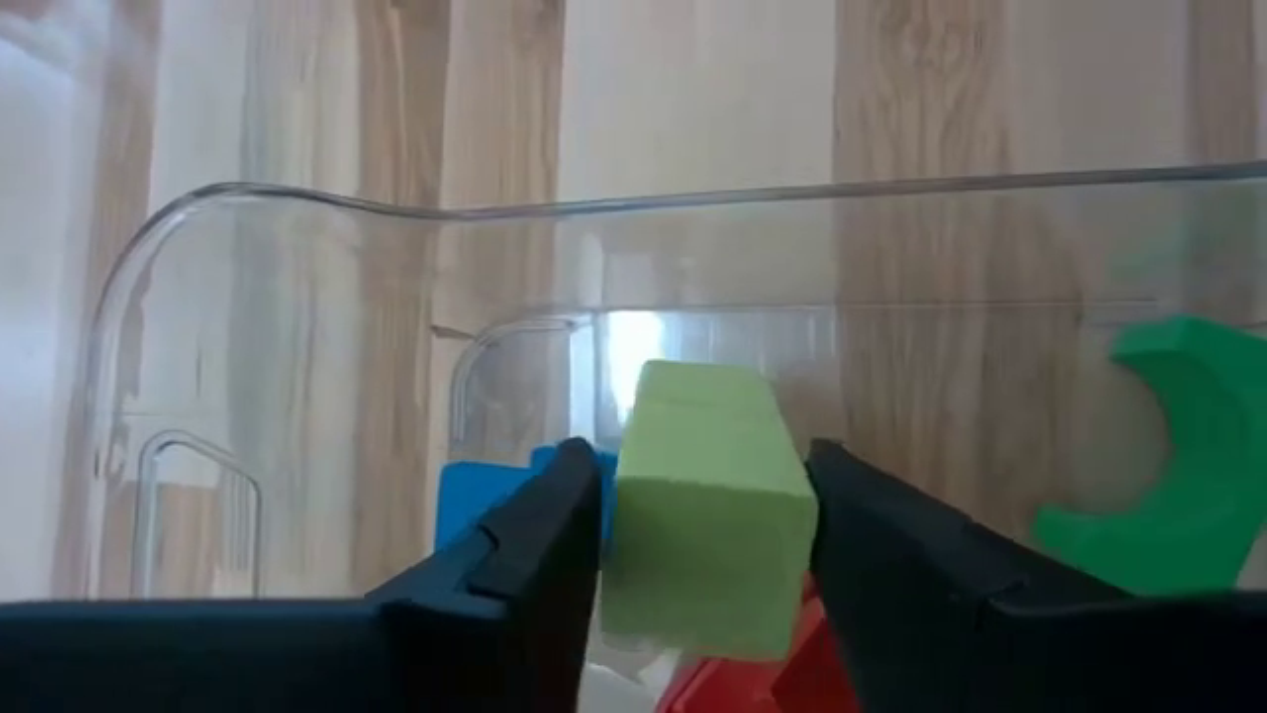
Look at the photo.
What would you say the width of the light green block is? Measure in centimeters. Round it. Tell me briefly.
Width-wise, the light green block comes in at 3 centimetres.
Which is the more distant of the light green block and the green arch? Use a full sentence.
For the light green block versus the green arch, the deeper object is the green arch.
